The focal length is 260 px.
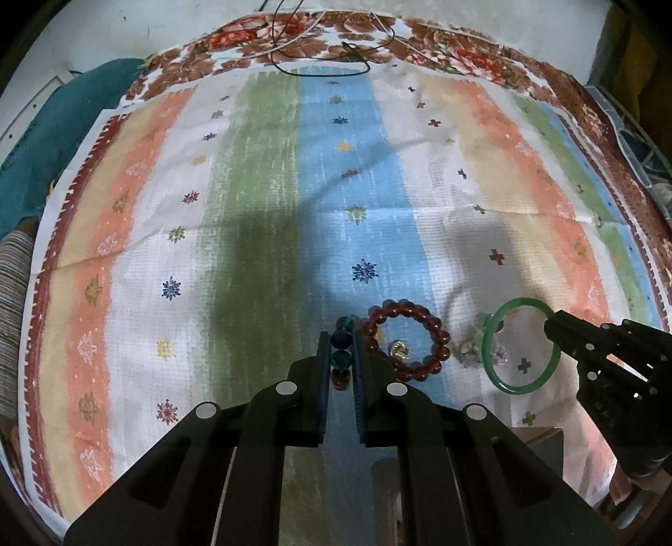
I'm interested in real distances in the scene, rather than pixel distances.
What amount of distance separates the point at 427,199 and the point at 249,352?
0.753 feet

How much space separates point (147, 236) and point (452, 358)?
0.34m

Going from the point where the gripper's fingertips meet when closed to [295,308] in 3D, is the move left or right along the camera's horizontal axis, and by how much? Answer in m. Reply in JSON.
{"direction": "left", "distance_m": 0.037}

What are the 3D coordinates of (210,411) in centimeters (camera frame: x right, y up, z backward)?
(-3.8, -3.9, -6.2)

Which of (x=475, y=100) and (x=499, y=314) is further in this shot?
(x=475, y=100)

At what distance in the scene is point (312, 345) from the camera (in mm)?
199

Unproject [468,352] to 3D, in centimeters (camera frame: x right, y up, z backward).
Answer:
(11.1, -6.5, -19.9)

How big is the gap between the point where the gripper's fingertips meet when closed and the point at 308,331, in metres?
0.08

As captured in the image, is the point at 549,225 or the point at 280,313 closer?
the point at 280,313

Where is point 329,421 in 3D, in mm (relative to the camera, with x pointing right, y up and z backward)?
(-8, -110, -174)

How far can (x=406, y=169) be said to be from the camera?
0.897 ft

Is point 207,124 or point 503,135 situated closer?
point 207,124

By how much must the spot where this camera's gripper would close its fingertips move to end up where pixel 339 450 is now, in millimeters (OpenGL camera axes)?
(0, -97, -34)

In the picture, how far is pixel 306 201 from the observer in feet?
0.83

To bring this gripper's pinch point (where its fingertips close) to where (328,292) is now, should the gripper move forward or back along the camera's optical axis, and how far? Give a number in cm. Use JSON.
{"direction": "forward", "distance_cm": 8.8}

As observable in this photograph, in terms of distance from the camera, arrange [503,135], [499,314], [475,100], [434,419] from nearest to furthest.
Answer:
[434,419] < [499,314] < [503,135] < [475,100]

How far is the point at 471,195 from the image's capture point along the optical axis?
26.4cm

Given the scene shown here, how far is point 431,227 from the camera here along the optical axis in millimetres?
245

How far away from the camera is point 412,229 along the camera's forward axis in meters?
0.24

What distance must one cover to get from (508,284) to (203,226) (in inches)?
12.54

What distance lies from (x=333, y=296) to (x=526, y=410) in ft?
0.72

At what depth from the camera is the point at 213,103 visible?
332 mm

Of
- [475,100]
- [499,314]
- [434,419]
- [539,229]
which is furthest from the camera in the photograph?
[475,100]

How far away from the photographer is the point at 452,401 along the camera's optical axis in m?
0.18

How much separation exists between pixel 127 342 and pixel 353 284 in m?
0.23

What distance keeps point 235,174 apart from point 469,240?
267 mm

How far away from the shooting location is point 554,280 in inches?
9.02
